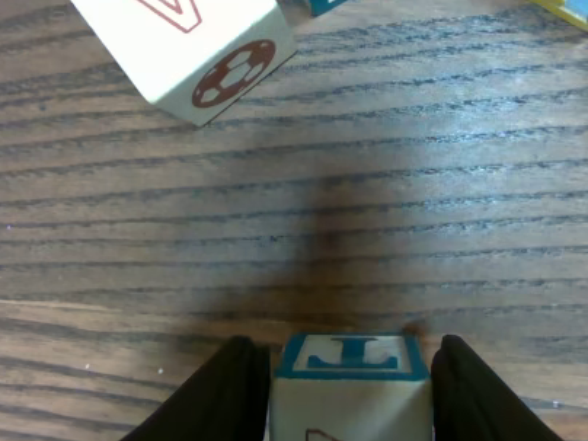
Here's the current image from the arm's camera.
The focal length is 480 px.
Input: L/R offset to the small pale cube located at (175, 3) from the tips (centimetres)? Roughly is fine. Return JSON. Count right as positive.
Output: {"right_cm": -3}
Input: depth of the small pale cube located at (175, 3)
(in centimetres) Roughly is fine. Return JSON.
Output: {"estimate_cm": 9}
